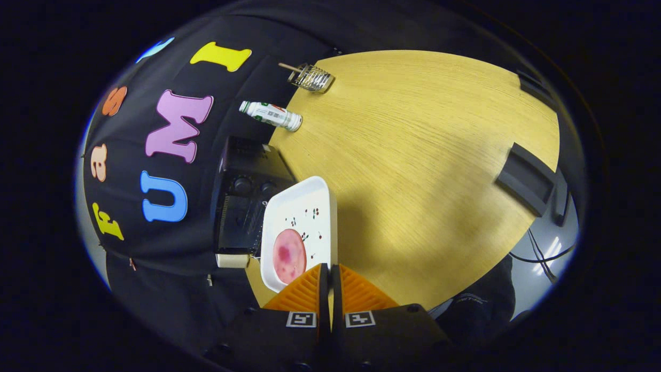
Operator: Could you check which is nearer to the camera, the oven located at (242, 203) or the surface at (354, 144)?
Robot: The surface at (354, 144) is nearer.
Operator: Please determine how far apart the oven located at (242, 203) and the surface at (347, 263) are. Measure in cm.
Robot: My estimate is 28.6 centimeters.
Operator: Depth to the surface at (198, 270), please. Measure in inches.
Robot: 31.1 inches, roughly.
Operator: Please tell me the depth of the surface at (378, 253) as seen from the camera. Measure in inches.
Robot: It's about 9.7 inches away.
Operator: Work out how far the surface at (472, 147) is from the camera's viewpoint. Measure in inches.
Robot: 6.7 inches.
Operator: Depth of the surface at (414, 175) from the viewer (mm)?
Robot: The surface at (414, 175) sits about 230 millimeters away.
